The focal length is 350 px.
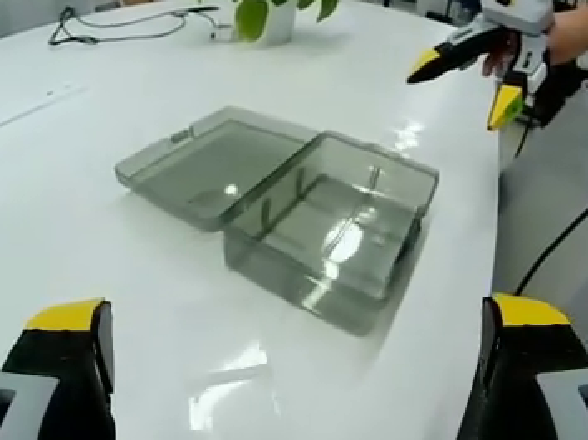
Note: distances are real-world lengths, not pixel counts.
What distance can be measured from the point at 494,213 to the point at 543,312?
276mm

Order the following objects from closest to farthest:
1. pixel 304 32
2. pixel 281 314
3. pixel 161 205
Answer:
pixel 281 314 < pixel 161 205 < pixel 304 32

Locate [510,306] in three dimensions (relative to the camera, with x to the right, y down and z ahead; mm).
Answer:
(69, 31, 95)

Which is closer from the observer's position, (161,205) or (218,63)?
(161,205)

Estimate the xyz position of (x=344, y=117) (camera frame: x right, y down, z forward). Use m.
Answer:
(0.068, -0.136, 0.449)

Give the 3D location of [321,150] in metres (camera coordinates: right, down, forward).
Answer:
(0.026, -0.065, 0.320)

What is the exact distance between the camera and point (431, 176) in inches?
11.23

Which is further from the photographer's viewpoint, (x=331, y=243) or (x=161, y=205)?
(x=331, y=243)

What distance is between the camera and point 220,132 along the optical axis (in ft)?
1.11

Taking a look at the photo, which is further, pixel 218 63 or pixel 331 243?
pixel 218 63

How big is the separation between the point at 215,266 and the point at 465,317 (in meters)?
0.19

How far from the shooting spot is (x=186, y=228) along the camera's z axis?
0.879 ft

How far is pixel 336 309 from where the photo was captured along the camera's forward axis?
23.0 centimetres

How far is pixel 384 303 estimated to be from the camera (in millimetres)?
184

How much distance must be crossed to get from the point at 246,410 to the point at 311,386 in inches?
1.56

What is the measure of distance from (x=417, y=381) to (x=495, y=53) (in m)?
0.33

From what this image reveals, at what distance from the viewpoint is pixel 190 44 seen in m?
0.64

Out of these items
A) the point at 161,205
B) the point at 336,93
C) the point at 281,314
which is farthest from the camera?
the point at 336,93

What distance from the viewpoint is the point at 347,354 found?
206mm

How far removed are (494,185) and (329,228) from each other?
227 millimetres

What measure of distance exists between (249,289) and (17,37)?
3.212 ft

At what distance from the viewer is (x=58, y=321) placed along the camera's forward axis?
0.08 meters

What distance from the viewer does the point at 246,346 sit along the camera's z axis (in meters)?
0.20
